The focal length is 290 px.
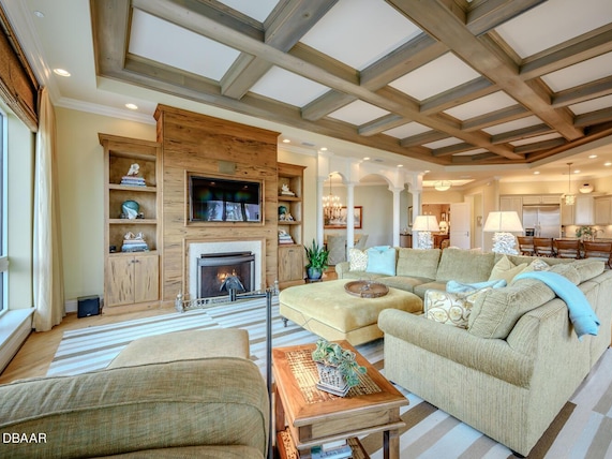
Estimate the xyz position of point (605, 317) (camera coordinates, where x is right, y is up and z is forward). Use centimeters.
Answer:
(250, -74, 247)

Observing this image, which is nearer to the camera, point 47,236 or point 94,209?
point 47,236

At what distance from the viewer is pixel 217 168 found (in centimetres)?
418

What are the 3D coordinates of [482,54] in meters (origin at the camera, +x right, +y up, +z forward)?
(1.66, 1.65, 2.75)

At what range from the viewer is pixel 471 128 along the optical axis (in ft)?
16.1

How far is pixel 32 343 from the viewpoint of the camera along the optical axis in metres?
2.74

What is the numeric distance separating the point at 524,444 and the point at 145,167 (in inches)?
187

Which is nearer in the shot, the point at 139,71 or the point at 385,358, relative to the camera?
the point at 385,358

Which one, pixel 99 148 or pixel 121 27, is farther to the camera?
pixel 99 148

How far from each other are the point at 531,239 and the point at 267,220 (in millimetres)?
6434

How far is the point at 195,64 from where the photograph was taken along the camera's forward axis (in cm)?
320

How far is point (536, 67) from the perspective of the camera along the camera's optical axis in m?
3.02

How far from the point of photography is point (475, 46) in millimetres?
2634

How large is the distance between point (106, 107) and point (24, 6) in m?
1.81

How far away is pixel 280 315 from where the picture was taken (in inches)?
137

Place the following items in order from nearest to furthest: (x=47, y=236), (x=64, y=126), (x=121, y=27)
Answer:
(x=121, y=27) → (x=47, y=236) → (x=64, y=126)

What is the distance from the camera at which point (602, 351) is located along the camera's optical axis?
255 centimetres

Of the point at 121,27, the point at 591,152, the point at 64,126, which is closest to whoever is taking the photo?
the point at 121,27

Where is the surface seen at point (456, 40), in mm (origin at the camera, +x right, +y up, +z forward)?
(1293, 1634, 2521)

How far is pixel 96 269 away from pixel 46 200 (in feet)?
3.77

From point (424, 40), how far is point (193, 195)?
128 inches

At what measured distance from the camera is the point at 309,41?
273 centimetres

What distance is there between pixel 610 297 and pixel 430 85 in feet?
9.23
